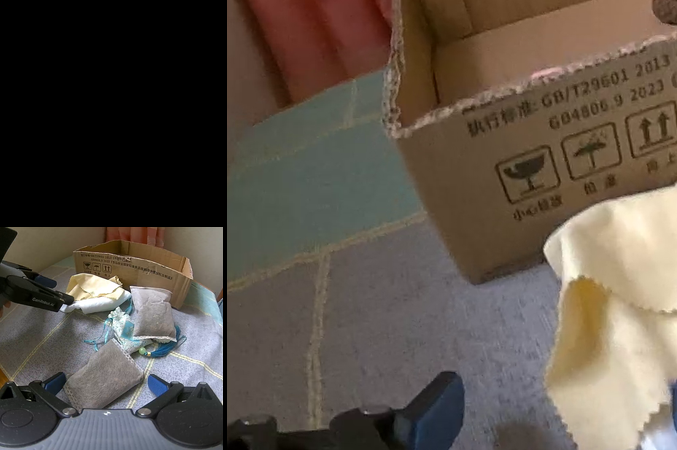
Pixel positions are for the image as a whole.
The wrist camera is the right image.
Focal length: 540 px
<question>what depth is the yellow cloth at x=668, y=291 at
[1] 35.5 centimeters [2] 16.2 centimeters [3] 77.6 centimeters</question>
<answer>2</answer>
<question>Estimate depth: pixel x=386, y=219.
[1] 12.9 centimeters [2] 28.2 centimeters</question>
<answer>2</answer>
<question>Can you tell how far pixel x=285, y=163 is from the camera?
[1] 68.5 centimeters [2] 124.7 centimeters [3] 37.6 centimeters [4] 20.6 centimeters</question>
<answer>3</answer>
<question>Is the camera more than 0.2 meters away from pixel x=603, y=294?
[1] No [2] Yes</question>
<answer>1</answer>
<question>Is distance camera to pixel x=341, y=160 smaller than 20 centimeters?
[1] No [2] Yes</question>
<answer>1</answer>
